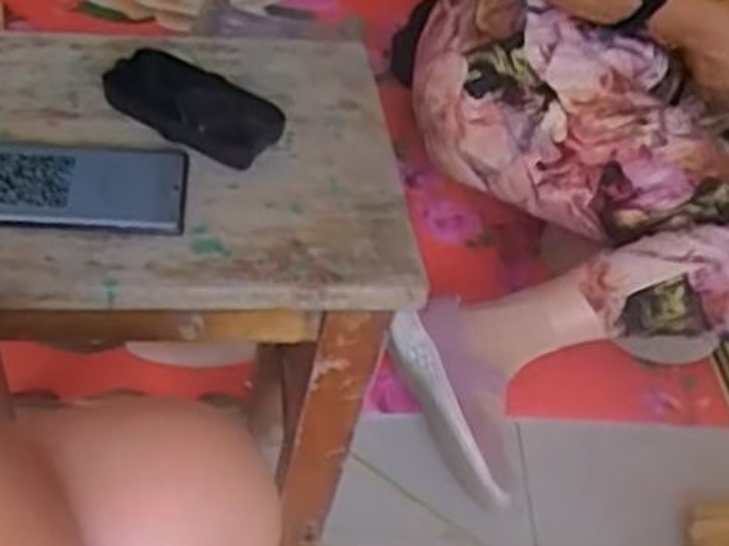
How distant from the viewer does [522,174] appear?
1126 millimetres

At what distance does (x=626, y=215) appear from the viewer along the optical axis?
3.614 feet

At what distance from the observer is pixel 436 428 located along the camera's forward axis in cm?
97.8

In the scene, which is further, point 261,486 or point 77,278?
point 77,278

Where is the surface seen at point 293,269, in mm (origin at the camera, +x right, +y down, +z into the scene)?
(-40, -2, 528)

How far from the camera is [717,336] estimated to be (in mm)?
1045

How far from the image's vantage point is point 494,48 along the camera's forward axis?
1.084 metres

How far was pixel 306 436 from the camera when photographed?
2.081 ft

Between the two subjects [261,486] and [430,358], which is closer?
[261,486]

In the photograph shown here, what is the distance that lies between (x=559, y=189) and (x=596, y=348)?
0.188 metres

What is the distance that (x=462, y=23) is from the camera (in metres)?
1.129

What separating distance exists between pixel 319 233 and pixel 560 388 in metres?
0.613

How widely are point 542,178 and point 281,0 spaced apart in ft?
2.275

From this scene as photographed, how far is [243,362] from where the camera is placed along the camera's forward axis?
1010 mm

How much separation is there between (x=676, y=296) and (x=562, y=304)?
0.362ft

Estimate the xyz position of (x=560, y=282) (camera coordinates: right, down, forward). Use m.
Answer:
(0.204, 0.013, 1.032)

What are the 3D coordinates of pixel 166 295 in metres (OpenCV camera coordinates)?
(-0.107, 0.012, 0.504)

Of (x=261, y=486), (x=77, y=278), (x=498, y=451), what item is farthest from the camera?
(x=498, y=451)

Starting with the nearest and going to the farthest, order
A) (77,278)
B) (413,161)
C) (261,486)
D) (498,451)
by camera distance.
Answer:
(261,486), (77,278), (498,451), (413,161)

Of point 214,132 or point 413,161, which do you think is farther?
point 413,161

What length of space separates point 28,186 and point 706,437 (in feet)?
2.680

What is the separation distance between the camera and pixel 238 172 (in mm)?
571

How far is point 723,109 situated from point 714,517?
530 millimetres
